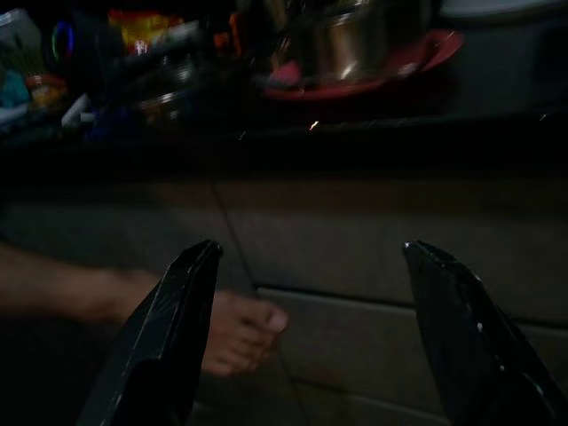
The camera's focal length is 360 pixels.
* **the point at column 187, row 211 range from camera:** 49.2 centimetres.
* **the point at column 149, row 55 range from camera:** 67.2 centimetres.
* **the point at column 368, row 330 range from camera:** 48.9 centimetres.
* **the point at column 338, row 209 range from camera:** 38.8 centimetres.
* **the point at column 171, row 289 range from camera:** 7.9 centimetres.
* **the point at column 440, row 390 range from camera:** 8.5 centimetres.
